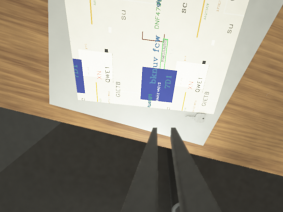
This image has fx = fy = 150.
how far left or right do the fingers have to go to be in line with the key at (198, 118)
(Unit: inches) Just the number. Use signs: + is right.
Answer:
3.5
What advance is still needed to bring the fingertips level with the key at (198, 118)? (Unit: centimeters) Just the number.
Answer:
21.3
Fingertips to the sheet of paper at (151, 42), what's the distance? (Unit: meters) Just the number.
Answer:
0.226
